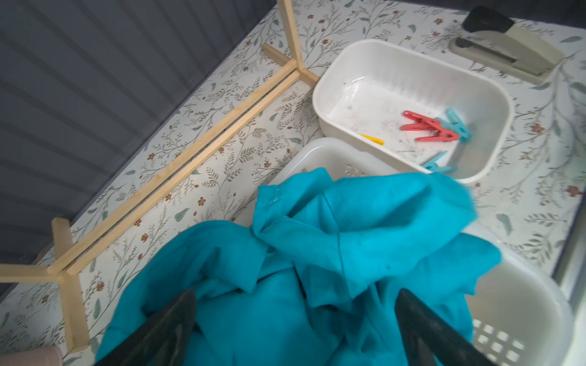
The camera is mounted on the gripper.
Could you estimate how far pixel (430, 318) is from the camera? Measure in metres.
roughly 0.074 metres

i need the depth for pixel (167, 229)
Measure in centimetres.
roughly 38.6 centimetres

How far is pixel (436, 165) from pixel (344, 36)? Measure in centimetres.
roughly 35.6 centimetres

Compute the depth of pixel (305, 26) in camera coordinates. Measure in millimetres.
roughly 526 millimetres

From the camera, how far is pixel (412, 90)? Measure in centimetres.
roughly 35.0 centimetres

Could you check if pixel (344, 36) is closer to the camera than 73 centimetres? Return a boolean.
true

